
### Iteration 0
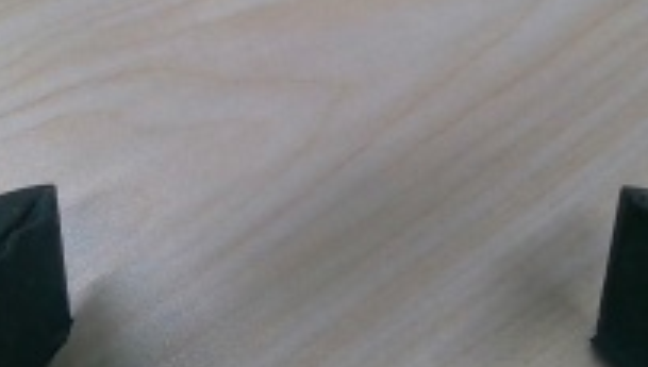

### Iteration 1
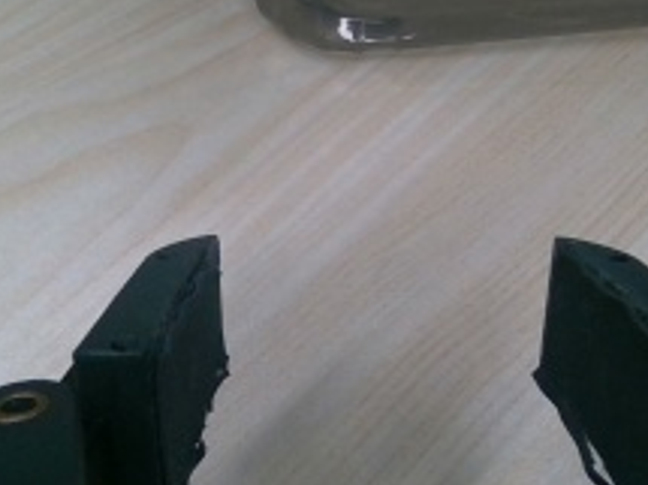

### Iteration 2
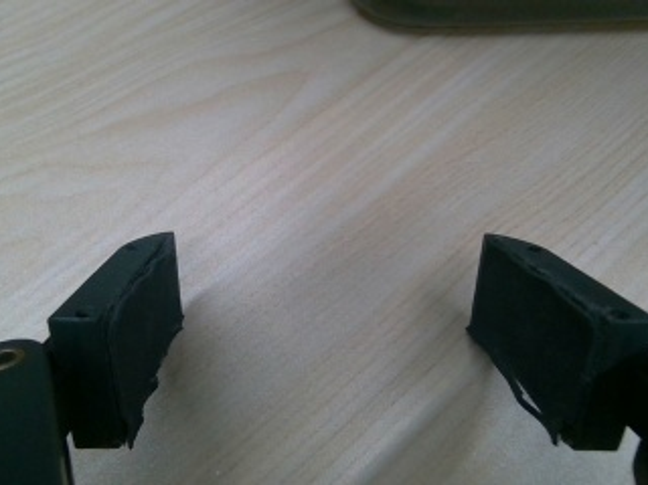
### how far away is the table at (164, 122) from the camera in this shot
It's about 13.4 centimeters away.

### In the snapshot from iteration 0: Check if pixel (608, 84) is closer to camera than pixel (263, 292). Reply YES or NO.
NO

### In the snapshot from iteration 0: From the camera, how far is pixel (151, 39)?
Estimated at 12.7 centimeters.

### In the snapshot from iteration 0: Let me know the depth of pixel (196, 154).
Around 11.6 centimeters.

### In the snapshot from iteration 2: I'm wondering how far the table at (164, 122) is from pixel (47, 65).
The distance is about 5.1 centimeters.

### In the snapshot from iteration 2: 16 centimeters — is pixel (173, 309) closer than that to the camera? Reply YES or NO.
YES

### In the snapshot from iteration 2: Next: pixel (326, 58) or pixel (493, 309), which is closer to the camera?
Pixel (493, 309) is in front.

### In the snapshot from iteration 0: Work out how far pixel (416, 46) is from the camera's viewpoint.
Roughly 13.1 centimeters from the viewpoint.

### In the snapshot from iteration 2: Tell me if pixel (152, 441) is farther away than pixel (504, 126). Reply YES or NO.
NO

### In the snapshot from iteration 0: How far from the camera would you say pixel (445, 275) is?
10.9 centimeters.

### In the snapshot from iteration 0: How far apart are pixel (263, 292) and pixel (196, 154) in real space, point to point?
Best guess: 2.7 centimeters.

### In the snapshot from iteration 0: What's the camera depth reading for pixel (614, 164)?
Looks like 12.2 centimeters.

